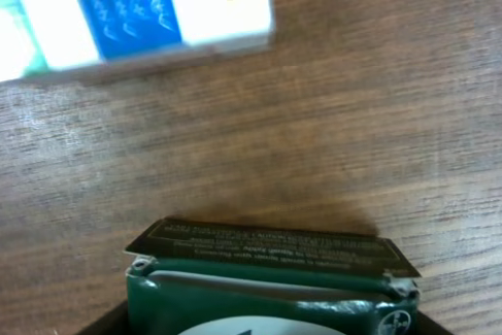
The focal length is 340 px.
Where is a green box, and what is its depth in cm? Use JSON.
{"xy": [259, 299], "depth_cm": 6.6}
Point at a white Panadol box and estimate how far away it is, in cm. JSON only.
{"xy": [30, 37], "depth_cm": 5.3}
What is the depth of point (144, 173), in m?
0.088
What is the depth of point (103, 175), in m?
0.088
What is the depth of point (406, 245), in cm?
9.4
